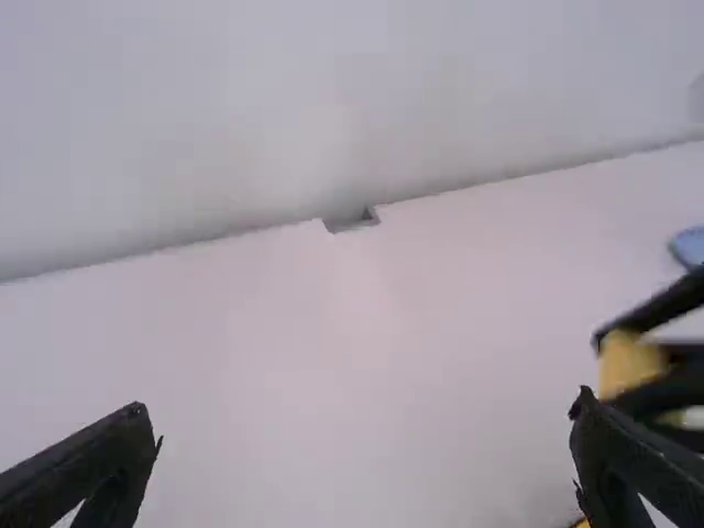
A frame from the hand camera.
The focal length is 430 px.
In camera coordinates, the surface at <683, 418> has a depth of 14.0 cm.
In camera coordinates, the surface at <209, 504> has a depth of 30.0 cm.
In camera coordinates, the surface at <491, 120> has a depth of 54.8 cm.
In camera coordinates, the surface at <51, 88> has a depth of 34.5 cm.
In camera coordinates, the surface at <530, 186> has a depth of 59.8 cm.
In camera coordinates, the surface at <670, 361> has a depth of 16.3 cm.
